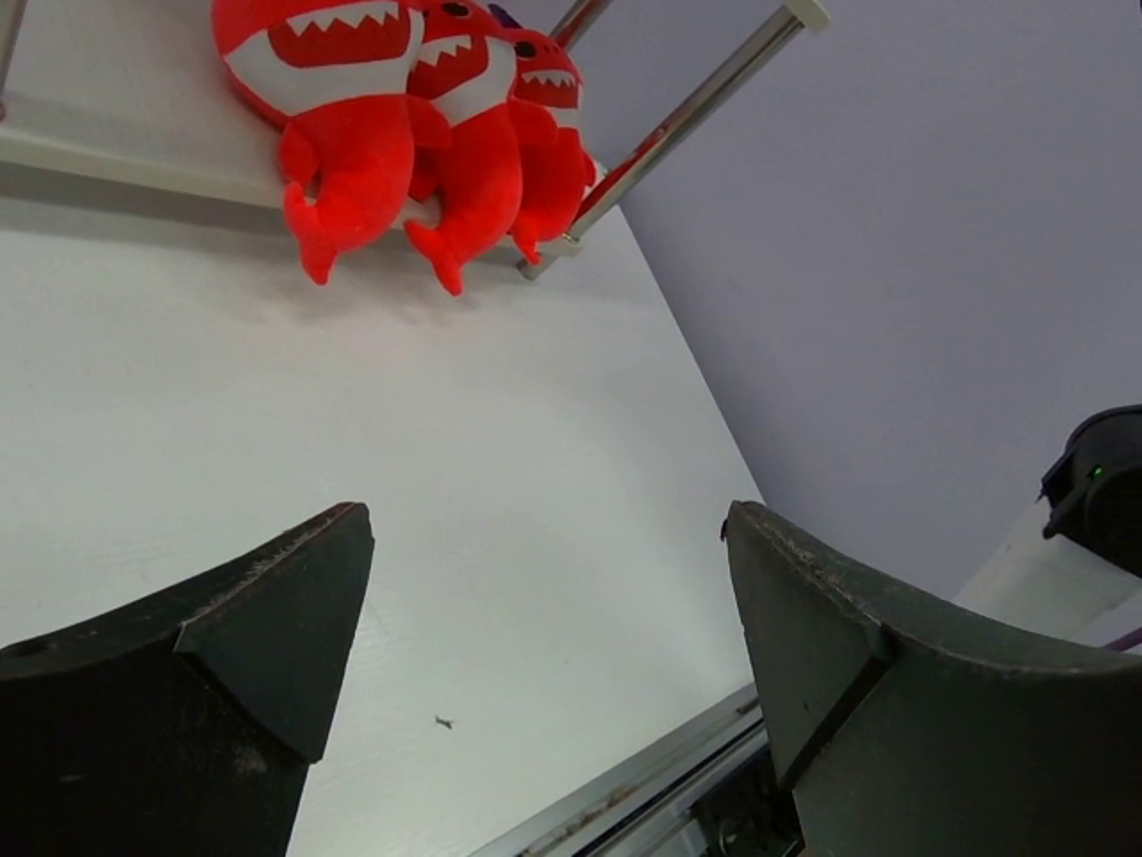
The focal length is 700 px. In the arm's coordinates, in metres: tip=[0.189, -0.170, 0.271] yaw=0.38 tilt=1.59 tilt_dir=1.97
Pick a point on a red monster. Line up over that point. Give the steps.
Red monster: pixel (323, 66)
Where the gripper would land: (158, 776)
Offset right in the picture ≈ -0.078 m (as if seen from straight overhead; perspective puts the point's pixel right of the landing spot)
Offset up in the picture ≈ 0.350 m
Picture right, in the arm's axes = (cos(yaw), sin(yaw)) = (cos(0.38), sin(0.38)) = (0.929, 0.371)
Picture up, in the arm's axes = (-sin(yaw), cos(yaw)) = (-0.371, 0.929)
Move = offset right × picture right + offset up × picture up = -0.078 × (0.929, 0.371) + 0.350 × (-0.371, 0.929) = (-0.202, 0.296) m
Target = tip + move = (0.189, -0.170) + (-0.202, 0.296) = (-0.013, 0.126) m
Distance to move = √((-0.202)² + 0.296²) = 0.358 m
Already lined up (within 0.02 m)? 0.358 ≥ 0.02, so no
